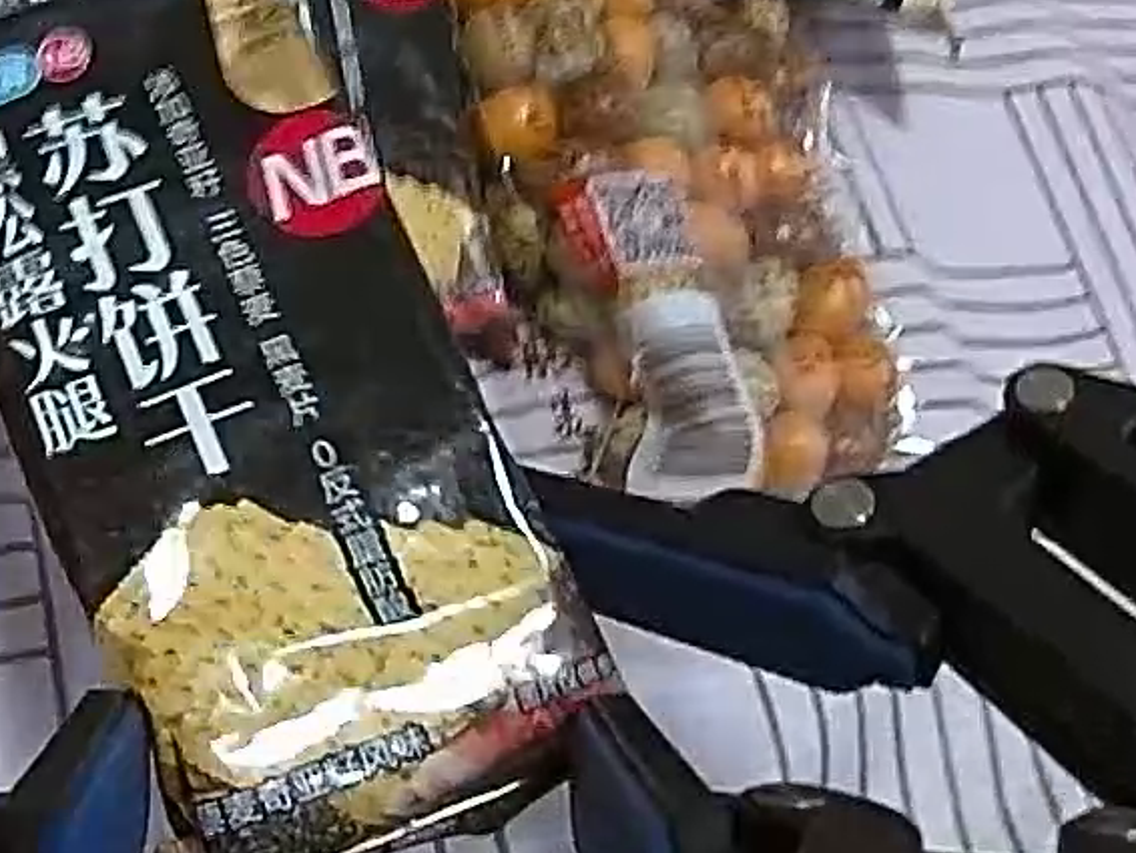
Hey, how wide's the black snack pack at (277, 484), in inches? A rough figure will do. I'd put it at 2 in.
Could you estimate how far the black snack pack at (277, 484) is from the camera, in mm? 150 mm.
